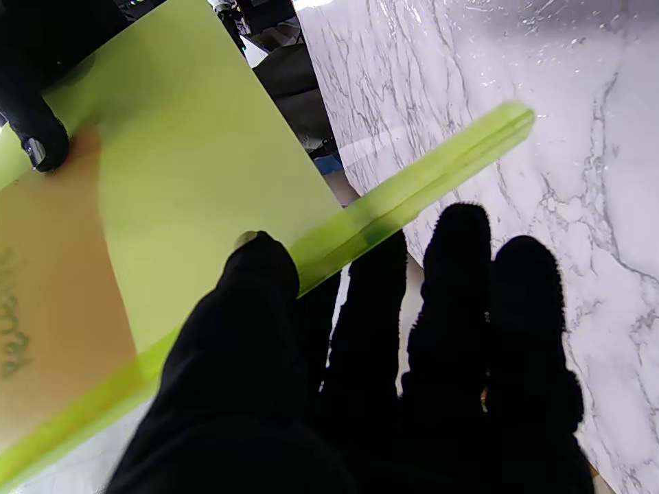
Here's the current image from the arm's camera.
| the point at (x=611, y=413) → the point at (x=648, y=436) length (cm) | 3.3 |
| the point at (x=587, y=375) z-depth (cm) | 30.8 |
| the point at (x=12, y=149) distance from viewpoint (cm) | 22.8 |
